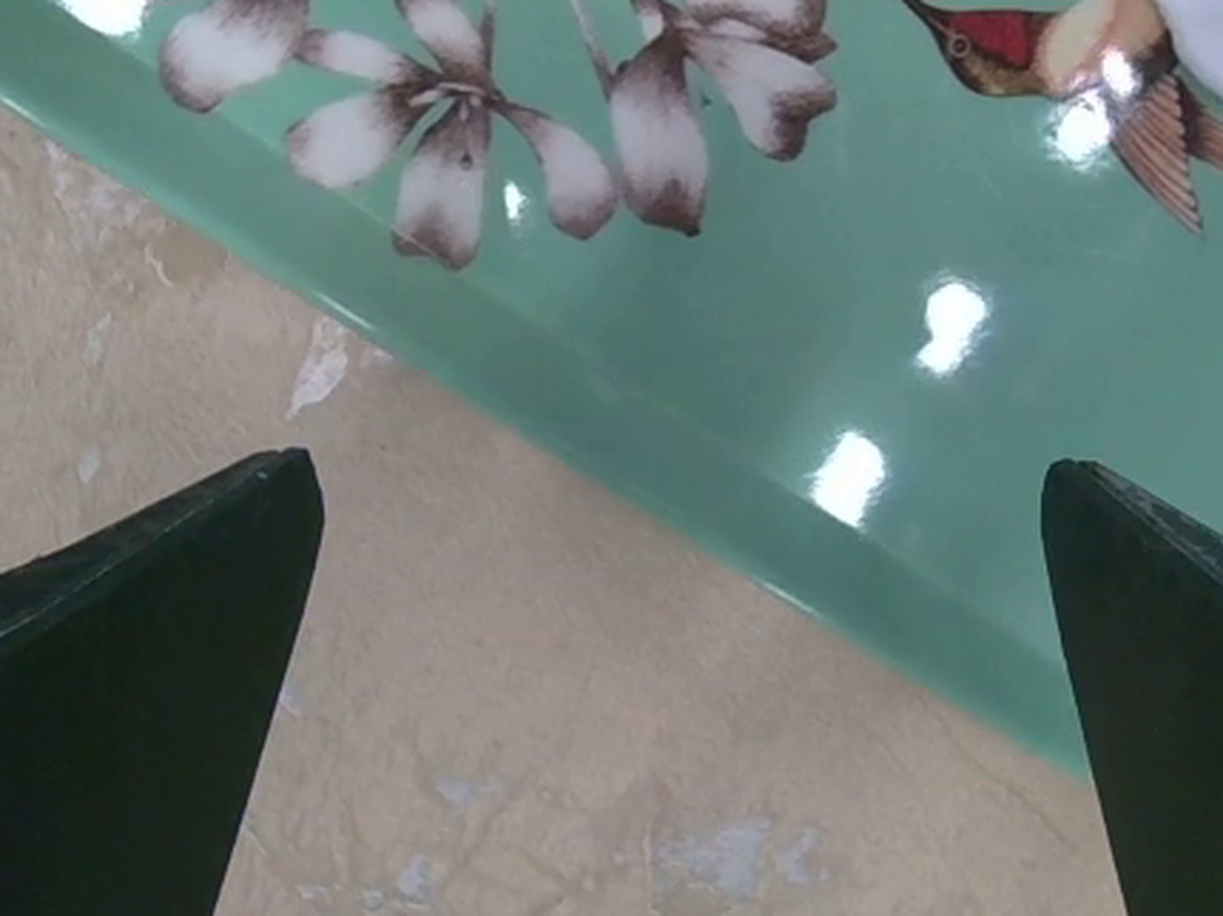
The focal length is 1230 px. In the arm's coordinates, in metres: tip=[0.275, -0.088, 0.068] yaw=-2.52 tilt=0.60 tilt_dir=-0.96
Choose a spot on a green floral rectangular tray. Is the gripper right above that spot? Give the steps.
Green floral rectangular tray: at (541, 9)
Going straight down, the gripper lands at: (686, 357)
Error right in the picture ≈ -0.021 m
Error up in the picture ≈ 0.056 m
Picture right, in the arm's axes = (cos(yaw), sin(yaw)) = (cos(-2.52), sin(-2.52)) = (-0.813, -0.582)
Picture up, in the arm's axes = (-sin(yaw), cos(yaw)) = (0.582, -0.813)
Move = error right × picture right + error up × picture up = -0.021 × (-0.813, -0.582) + 0.056 × (0.582, -0.813) = (0.050, -0.033) m
Goal = tip + move = (0.275, -0.088) + (0.050, -0.033) = (0.325, -0.121) m
Distance to move = √(0.050² + (-0.033)²) = 0.060 m
Lined up (within 0.02 m)? 0.060 ≥ 0.02, so no
